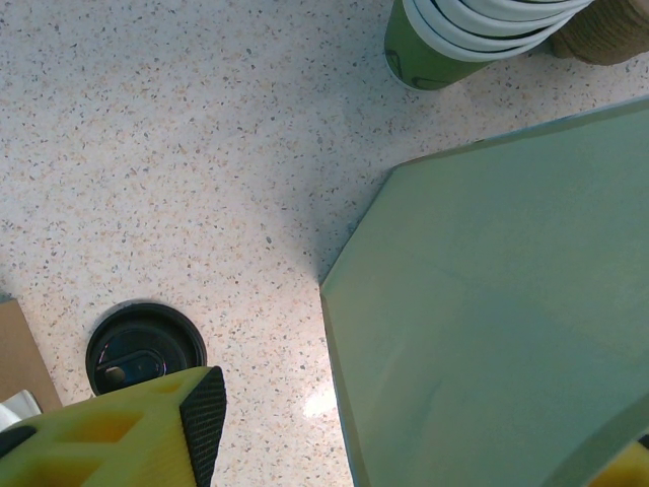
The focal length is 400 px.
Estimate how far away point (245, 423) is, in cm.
31.7
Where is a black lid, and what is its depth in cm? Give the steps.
Location: (147, 340)
Edge pixels: (86, 357), (195, 327)
Apparent size = sqrt((195 - 86)^2 + (357 - 327)^2) = 113 px
Physical size ≈ 8.2 cm
Distance from the camera = focal length * physical size / apparent size = 400 * 8.2 / 113 = 29.0 cm
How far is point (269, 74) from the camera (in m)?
0.29
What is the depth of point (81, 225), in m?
0.30
